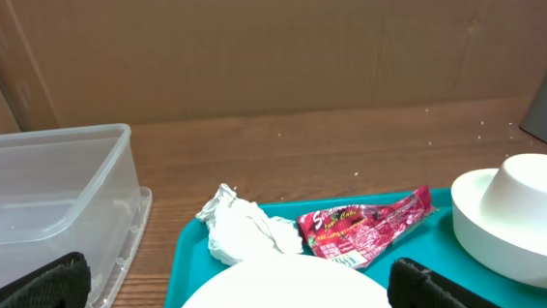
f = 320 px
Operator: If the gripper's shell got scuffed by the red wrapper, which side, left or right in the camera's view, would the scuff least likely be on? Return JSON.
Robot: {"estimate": "left"}
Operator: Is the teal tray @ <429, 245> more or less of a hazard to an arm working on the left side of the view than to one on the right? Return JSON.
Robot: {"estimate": "less"}
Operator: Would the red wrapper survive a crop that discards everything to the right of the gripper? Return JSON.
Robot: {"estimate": "no"}
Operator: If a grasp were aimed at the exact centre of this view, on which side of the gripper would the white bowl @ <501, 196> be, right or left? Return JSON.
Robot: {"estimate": "right"}
